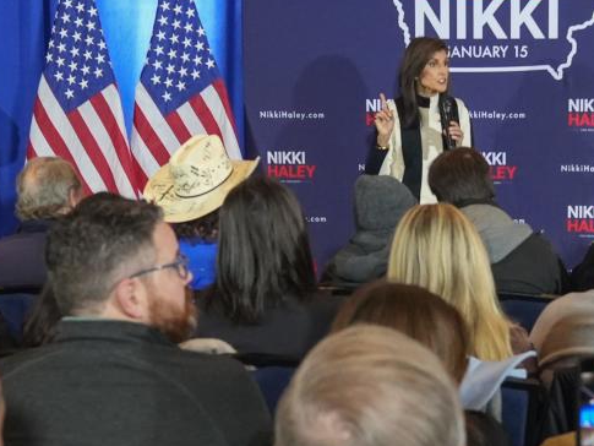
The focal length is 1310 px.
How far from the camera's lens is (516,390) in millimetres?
2775

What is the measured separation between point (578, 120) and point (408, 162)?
0.96 meters

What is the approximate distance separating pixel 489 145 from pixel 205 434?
4522 mm

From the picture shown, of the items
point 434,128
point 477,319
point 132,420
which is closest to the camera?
point 132,420

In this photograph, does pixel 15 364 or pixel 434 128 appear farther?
pixel 434 128

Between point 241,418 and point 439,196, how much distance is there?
233 cm

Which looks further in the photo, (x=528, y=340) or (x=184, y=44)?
(x=184, y=44)

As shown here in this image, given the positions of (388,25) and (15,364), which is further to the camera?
(388,25)

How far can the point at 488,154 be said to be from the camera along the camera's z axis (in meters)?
6.56

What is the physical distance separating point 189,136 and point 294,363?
416cm

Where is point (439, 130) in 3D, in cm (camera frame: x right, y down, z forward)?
(67, -43, 613)

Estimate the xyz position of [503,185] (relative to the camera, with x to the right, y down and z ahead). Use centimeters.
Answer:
(104, -19, 657)

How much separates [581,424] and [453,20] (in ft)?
15.2

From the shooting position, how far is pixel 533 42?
6.48 m

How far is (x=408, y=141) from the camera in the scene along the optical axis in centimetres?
614

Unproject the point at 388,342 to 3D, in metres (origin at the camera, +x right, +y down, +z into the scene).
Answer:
(0.10, 0.14, 1.50)

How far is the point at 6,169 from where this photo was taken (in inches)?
304

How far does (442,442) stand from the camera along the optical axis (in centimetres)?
145

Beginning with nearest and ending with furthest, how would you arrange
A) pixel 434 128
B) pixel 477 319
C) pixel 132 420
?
pixel 132 420, pixel 477 319, pixel 434 128

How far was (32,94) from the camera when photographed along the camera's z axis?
25.3 feet

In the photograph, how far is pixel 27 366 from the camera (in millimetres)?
2276

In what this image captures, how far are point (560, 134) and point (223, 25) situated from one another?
2109 millimetres

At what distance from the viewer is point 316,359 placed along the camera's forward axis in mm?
1505
